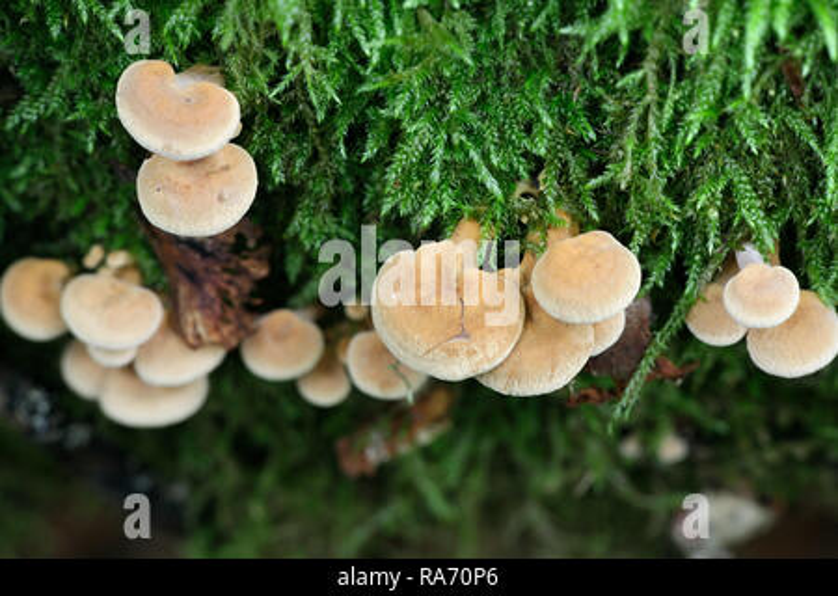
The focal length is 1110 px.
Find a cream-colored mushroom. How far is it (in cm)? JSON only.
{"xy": [175, 110], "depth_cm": 16.8}
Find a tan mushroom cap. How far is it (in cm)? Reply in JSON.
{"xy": [446, 311], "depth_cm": 16.7}
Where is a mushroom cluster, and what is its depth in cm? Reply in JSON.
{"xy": [505, 308], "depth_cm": 17.0}
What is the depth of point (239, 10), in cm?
17.8
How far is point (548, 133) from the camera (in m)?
0.184
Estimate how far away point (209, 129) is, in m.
0.168
